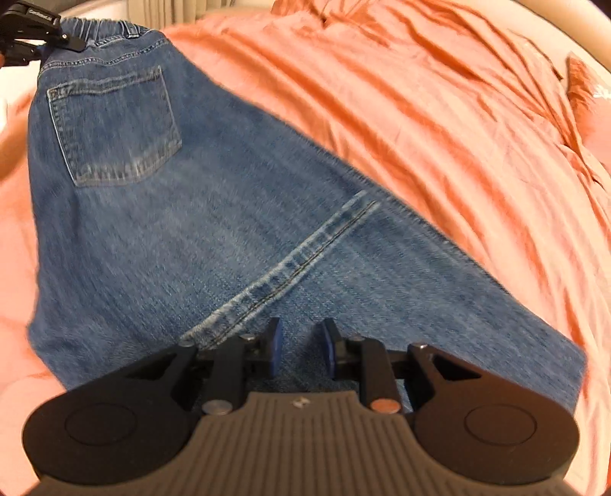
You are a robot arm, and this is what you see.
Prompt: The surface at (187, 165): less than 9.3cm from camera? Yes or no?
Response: no

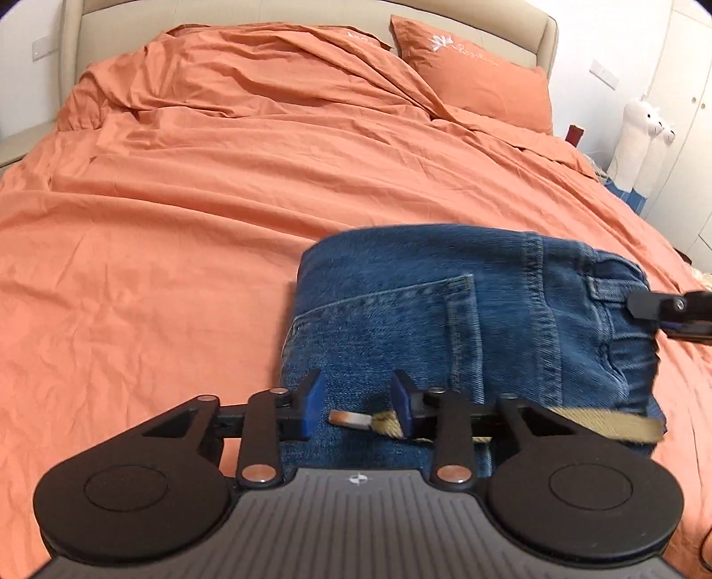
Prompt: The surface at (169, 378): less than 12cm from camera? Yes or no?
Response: no

